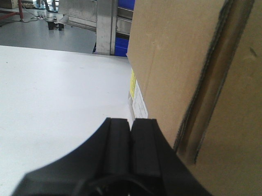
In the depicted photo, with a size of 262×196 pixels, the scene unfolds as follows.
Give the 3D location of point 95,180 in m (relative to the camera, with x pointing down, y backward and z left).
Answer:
(0.027, -0.062, 0.009)

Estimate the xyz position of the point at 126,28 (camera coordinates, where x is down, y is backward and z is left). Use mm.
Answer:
(-206, -686, -2)

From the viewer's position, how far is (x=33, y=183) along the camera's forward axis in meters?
0.06

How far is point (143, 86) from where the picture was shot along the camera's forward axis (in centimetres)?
23.4

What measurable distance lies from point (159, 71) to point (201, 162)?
82mm

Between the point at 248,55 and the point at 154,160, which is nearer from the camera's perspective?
the point at 154,160

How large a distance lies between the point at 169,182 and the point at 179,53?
0.10 metres

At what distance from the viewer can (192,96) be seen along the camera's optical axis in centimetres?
11.8

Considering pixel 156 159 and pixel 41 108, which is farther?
pixel 41 108

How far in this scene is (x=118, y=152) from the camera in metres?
0.08

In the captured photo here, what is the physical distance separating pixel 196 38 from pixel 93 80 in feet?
1.43

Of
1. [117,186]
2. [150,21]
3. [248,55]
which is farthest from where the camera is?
[150,21]

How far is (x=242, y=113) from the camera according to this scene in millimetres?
112

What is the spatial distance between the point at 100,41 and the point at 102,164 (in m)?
0.65

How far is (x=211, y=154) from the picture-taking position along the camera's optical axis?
0.13 meters

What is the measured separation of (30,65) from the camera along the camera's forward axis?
57.6 cm

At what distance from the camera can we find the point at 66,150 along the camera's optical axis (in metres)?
0.32

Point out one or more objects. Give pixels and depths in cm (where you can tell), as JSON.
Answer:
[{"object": "table", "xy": [61, 90], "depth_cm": 47.7}, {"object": "white label", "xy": [139, 102], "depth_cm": 26.2}, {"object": "silver metal shelf", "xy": [107, 24], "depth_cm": 66.3}, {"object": "box", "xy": [184, 73], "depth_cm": 13.0}, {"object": "yellow sticker", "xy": [132, 84]}]
